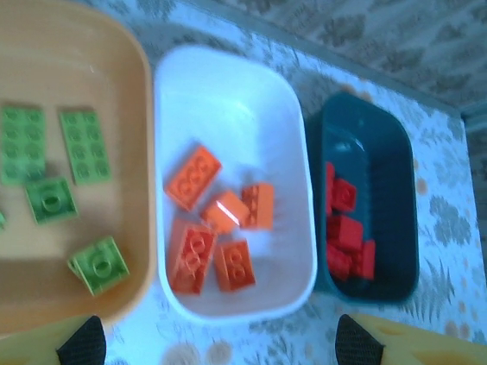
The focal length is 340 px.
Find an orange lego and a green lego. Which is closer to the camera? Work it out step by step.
Orange lego: pixel (198, 173), depth ≈ 33.8 cm
Green lego: pixel (81, 129), depth ≈ 29.4 cm
Depths: 29.4 < 33.8
Answer: green lego
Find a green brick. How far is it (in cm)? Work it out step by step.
Position in the image: (22, 124)
Opposite edges: (22, 108), (22, 183)
Span in pixels = 183 − 108 = 75 px
Real span ≈ 6.3 cm
Distance from the camera = focal length × real span / span in pixels = 340 × 6.3 / 75 = 28.6 cm
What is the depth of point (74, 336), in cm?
7.7
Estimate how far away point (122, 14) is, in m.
0.351
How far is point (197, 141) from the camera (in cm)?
35.9
